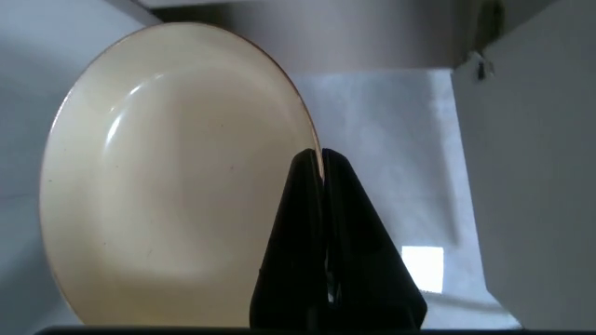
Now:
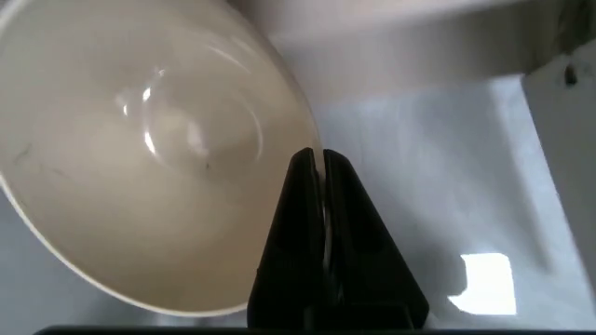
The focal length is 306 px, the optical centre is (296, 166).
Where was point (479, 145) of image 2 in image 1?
[413, 130]
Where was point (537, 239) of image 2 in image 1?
[451, 216]
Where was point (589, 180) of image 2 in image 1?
[487, 162]
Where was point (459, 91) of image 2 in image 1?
[402, 79]
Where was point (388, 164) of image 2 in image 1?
[333, 140]
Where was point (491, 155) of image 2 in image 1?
[422, 140]
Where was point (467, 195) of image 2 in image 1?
[399, 174]
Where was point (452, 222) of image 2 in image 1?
[383, 197]
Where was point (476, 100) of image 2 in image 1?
[415, 89]
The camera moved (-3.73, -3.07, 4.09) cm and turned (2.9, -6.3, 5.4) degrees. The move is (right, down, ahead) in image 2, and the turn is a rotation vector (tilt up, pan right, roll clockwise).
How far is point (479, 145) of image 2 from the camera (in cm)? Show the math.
In image 1: (413, 130)
Lens distortion: small
With the camera's turn undone = (413, 130) rotated by (-2.9, 6.3, -5.4) degrees = (449, 131)
Parallax in x = 449 - 479 = -30 px
Pixels from centre = 449 - 296 = 153 px
Depth = (focal length × move right - pixels from centre × move ahead) / parallax = (306 × (-3.73) - 153 × 4.09) / (-30) = (-1141.38 - 625.77) / (-30) = -1767.15 / (-30) = 58.9 cm
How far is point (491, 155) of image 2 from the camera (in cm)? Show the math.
In image 1: (422, 140)
Lens distortion: small
With the camera's turn undone = (422, 140) rotated by (-2.9, 6.3, -5.4) degrees = (460, 141)
Parallax in x = 460 - 491 = -31 px
Pixels from centre = 460 - 296 = 164 px
Depth = (focal length × move right - pixels from centre × move ahead) / parallax = (306 × (-3.73) - 164 × 4.09) / (-31) = (-1141.38 - 670.76) / (-31) = -1812.14 / (-31) = 58.5 cm
